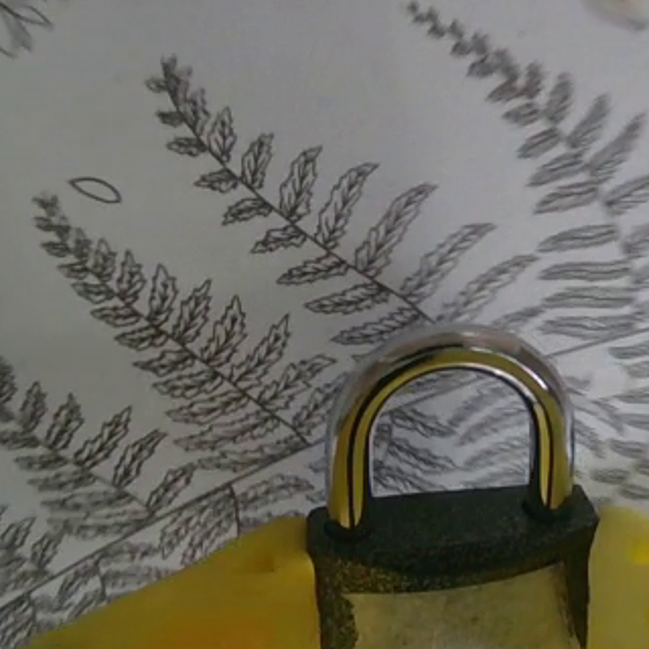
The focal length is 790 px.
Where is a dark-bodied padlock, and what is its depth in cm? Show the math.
Location: (451, 589)
Endpoints: (309, 539), (591, 539)
Apparent size = 591 - 309 = 282 px
Actual size ≈ 3.1 cm
Depth = focal length · actual size / apparent size = 790 · 3.1 / 282 = 8.7 cm
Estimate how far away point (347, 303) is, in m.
0.101
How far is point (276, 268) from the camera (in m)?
0.097
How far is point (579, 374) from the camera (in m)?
0.116
